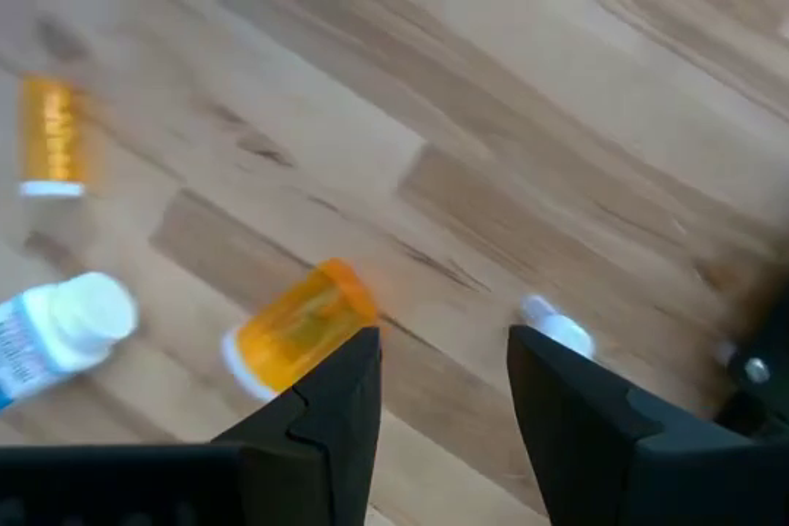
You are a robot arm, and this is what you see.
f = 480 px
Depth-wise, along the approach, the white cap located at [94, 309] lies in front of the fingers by 12.3 centimeters.
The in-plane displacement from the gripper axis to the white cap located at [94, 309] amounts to 17.2 centimeters left and 5.1 centimeters down.
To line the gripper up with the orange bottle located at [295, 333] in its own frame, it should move 6.5 centimeters left and 5.7 centimeters down.
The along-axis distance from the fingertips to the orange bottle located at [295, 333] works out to 10.9 centimeters.
